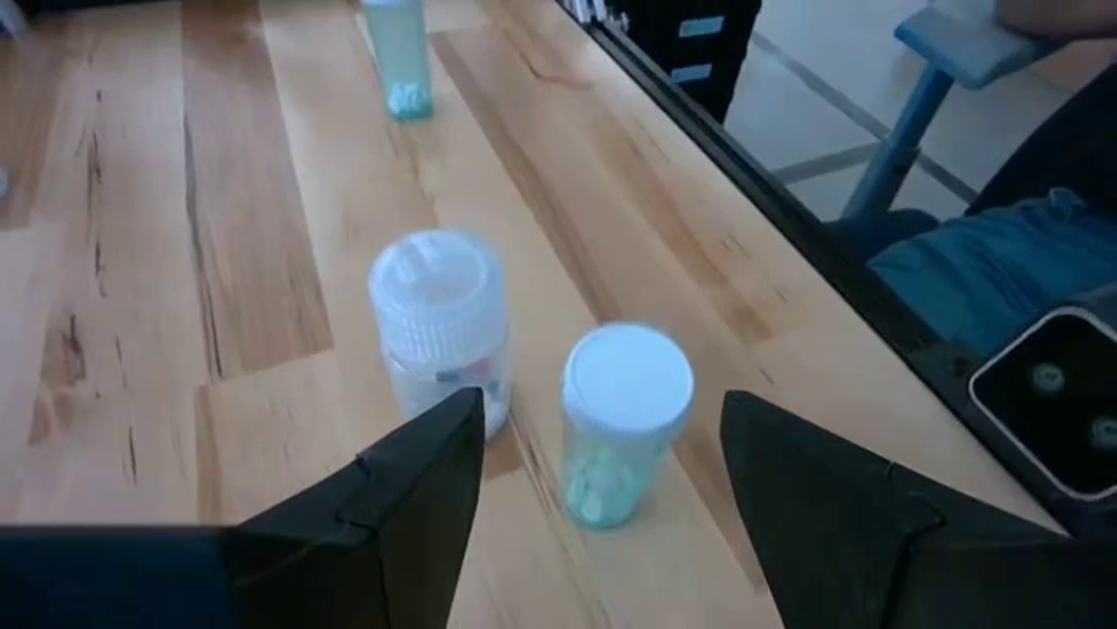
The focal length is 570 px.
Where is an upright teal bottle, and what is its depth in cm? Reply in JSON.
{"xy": [623, 420], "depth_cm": 11.6}
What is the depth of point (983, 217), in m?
0.50
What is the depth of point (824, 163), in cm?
170.1
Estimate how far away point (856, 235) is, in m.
0.64
